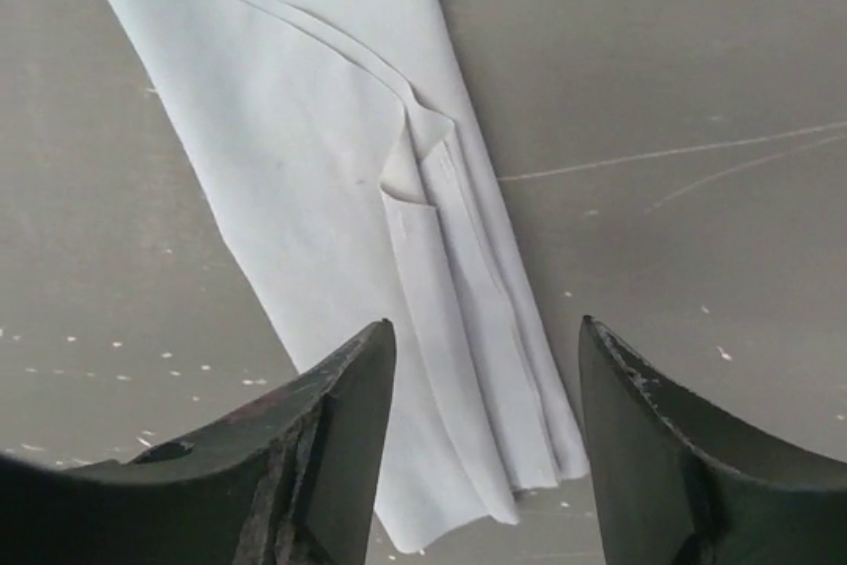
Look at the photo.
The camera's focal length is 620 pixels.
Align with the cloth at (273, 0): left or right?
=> Easy: left.
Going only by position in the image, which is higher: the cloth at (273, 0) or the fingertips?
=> In the image, the cloth at (273, 0) appears higher than the fingertips.
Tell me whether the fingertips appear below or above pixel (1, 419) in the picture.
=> In the picture, the fingertips are above pixel (1, 419).
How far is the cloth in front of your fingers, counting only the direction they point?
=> 79 millimeters along the approach axis.
